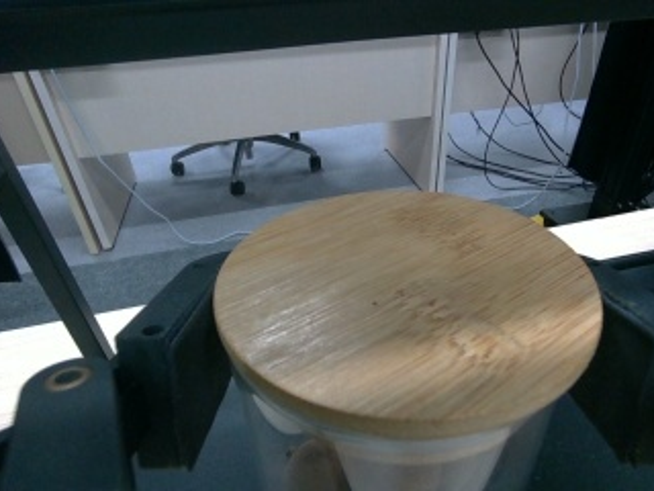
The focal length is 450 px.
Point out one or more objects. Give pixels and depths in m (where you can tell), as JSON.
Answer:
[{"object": "clear glass jar", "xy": [403, 451]}, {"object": "tan bamboo lid", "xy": [409, 311], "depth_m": 0.062}]

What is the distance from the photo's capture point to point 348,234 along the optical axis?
0.079 metres

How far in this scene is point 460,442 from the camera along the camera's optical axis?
51mm

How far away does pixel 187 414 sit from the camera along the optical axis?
0.071 m

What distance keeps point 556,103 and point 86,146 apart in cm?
164.5

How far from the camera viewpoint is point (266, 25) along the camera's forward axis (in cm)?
15.9

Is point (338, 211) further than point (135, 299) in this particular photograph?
No

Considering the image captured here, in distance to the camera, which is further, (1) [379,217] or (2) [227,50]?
(2) [227,50]

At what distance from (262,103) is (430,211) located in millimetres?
1382

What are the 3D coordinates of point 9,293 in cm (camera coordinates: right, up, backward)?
(-91.9, -14.0, -134.0)

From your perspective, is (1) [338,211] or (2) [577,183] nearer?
(1) [338,211]

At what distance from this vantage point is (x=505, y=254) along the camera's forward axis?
71 millimetres

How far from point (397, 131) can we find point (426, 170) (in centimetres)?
31.7

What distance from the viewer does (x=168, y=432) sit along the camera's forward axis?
0.227 feet

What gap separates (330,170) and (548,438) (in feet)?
5.989

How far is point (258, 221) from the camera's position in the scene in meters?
1.639

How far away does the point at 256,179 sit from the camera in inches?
76.19

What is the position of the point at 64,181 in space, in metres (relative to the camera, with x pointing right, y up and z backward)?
(-0.774, 0.191, -1.359)
